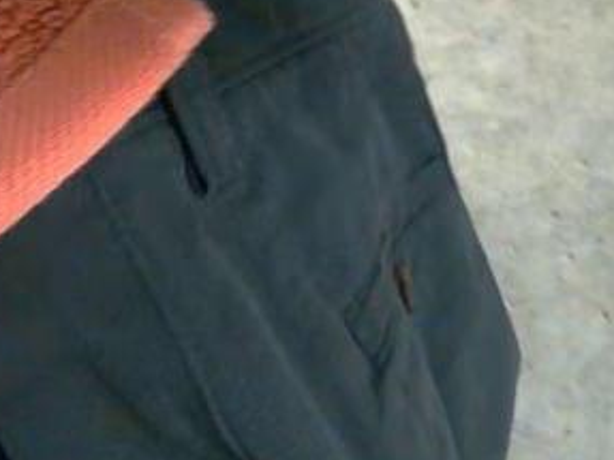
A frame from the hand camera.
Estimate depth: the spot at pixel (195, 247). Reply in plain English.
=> About 0.151 m from the camera.
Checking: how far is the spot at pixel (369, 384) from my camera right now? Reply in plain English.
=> I'd say 0.184 m.
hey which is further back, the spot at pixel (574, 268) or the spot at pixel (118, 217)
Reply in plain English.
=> The spot at pixel (574, 268).
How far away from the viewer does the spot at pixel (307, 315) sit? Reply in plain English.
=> It's about 0.173 m away.
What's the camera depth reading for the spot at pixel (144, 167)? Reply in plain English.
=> Somewhere near 0.148 m.
